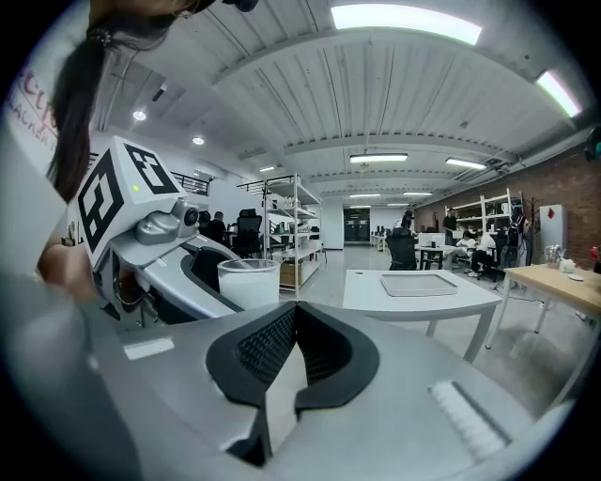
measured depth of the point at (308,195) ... 2.874 metres.
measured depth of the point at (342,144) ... 2.249 metres.
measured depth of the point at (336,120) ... 1.835 metres.
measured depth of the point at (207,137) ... 4.578 metres.
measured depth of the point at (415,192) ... 4.350 metres.
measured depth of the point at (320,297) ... 2.032 metres.
